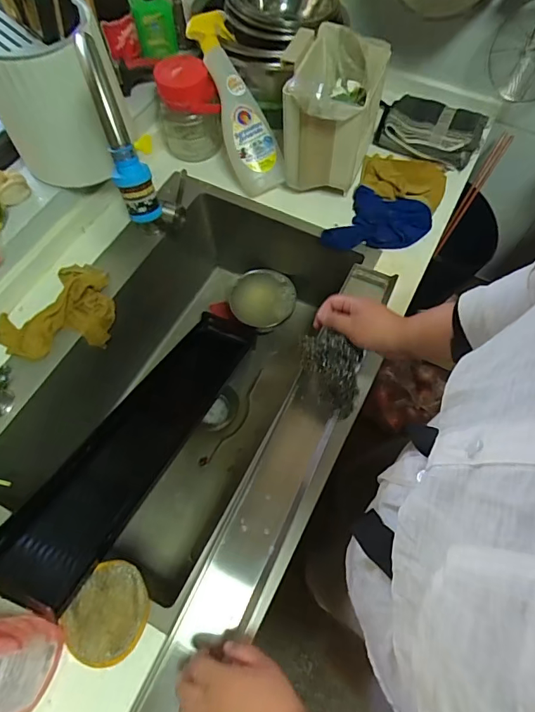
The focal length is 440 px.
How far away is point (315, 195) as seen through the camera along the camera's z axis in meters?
0.867

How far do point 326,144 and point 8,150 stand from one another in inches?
20.16

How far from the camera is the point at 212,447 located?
861 millimetres

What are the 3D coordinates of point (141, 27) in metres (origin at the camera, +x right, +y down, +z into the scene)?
(-0.221, -0.578, 0.808)

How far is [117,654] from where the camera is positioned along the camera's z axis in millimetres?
515

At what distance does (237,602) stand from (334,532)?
1.230 ft

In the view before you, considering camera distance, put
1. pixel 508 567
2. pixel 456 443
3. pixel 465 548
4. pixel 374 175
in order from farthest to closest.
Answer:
pixel 374 175 > pixel 456 443 > pixel 465 548 > pixel 508 567

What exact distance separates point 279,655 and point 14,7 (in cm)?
143.5

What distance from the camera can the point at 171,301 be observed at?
981 millimetres

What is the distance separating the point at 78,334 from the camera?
72.7 cm

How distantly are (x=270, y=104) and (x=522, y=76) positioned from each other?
19.95 inches

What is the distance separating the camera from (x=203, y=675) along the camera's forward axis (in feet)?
1.463

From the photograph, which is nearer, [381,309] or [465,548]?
[465,548]

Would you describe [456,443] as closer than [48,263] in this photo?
Yes

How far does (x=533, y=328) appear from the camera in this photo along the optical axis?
0.254m

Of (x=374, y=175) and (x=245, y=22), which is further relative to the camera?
(x=374, y=175)

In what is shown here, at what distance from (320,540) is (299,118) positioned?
773mm

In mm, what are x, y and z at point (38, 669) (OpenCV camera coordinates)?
(-247, 339, 479)

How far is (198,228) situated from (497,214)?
0.764 metres

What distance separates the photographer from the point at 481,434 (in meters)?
0.244

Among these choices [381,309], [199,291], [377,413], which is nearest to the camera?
[381,309]

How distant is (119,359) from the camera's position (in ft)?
3.013

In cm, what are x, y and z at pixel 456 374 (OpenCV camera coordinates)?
(13.6, 1.4, 30.9)
